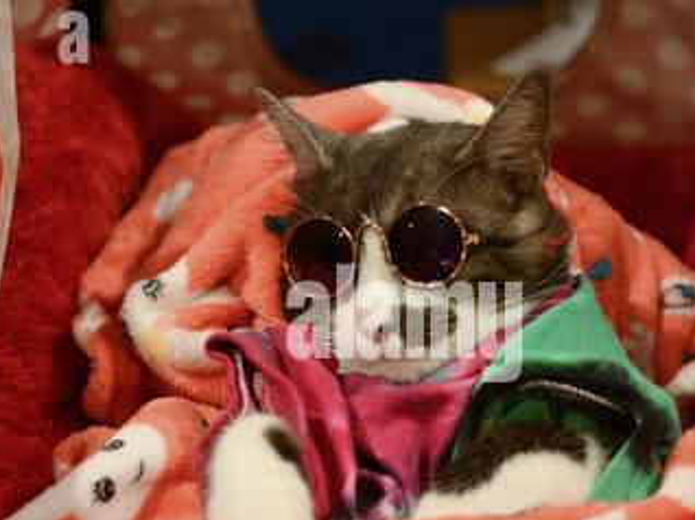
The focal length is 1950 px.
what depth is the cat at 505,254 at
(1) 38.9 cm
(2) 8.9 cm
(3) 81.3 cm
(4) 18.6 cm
(3) 81.3 cm
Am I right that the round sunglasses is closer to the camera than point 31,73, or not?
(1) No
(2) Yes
(2) Yes
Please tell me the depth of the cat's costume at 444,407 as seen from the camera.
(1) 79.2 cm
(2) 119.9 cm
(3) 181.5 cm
(1) 79.2 cm
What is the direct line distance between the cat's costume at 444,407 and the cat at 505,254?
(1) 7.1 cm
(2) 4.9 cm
(1) 7.1 cm
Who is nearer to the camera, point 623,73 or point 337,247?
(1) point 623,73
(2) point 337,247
(2) point 337,247
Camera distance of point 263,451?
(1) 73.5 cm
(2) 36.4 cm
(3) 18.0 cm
(1) 73.5 cm
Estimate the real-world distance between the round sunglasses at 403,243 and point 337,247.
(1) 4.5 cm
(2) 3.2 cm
(2) 3.2 cm
